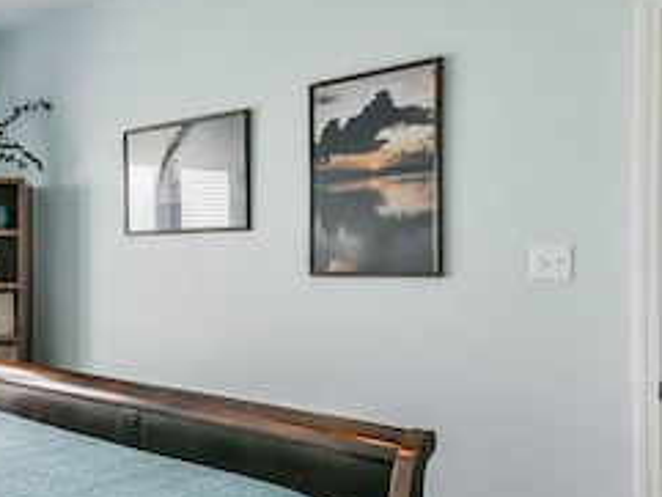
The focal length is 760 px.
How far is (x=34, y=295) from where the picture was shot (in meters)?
4.11

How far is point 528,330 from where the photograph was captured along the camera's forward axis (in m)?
2.74

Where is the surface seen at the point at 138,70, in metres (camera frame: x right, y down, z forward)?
(-0.97, -0.89, 3.71)

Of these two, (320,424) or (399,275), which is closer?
(320,424)

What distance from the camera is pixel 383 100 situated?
2984 mm

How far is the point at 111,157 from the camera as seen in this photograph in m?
3.80

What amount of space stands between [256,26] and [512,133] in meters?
1.20

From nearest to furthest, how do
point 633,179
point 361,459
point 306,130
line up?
1. point 361,459
2. point 633,179
3. point 306,130

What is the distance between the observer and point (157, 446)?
2233 mm

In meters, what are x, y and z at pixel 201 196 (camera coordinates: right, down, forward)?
(-0.60, -0.24, 3.43)

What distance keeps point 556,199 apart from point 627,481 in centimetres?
89

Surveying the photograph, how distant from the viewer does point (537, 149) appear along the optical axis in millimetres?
2739

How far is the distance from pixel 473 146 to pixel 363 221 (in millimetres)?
468

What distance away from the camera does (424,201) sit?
9.50ft

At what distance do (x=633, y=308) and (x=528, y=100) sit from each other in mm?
736

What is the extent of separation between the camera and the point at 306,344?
3.15 meters

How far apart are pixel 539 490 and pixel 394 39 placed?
165 cm

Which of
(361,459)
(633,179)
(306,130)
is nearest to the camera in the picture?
(361,459)

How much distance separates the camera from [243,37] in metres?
3.36

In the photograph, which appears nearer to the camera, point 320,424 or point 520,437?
point 320,424

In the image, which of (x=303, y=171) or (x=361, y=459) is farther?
(x=303, y=171)

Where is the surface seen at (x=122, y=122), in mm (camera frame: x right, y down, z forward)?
(-1074, -648, 3762)

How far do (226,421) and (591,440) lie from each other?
1.20 m
